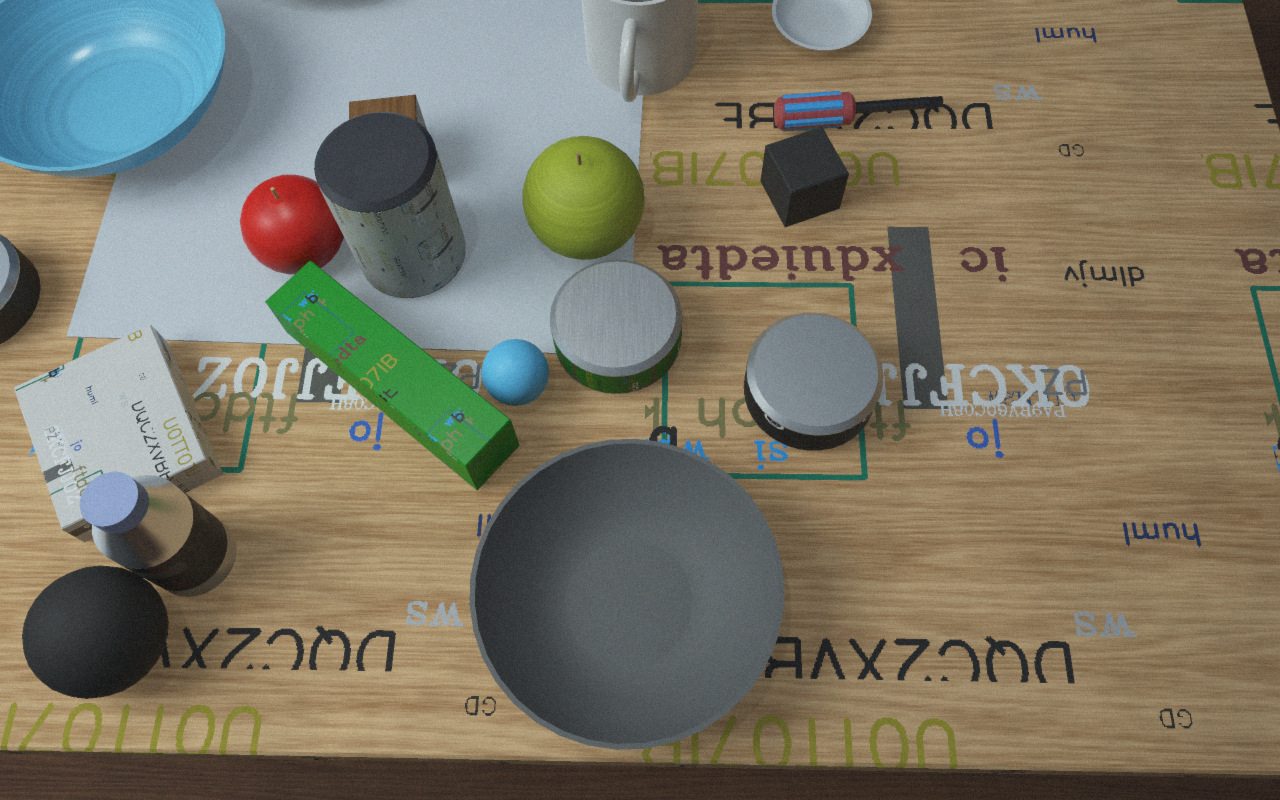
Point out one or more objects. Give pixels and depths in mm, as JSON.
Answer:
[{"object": "ball", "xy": [95, 632], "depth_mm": 553}, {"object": "mug", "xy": [644, 36], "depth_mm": 723}]

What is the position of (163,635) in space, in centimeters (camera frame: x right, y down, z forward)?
(-26.9, 13.3, 58.7)

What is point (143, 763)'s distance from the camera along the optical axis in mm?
1183

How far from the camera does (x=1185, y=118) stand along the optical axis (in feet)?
2.498

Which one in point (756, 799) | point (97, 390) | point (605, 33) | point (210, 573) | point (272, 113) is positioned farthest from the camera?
point (756, 799)

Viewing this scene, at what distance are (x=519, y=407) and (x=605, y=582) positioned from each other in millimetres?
131

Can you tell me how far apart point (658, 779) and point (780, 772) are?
0.137m

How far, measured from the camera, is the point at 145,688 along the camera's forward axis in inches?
23.94

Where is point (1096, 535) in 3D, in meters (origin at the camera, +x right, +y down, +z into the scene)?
(0.279, 0.083, 0.634)

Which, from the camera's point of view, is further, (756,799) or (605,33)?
(756,799)

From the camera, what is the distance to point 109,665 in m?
0.558

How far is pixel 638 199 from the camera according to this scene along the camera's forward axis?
0.679 metres

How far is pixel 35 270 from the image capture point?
718 millimetres

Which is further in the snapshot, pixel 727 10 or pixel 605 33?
pixel 727 10

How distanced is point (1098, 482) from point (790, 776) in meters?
0.645

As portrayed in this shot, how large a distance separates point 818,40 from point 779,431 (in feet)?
1.095

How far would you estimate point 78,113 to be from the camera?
0.777 m

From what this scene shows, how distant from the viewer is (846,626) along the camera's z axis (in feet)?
2.016
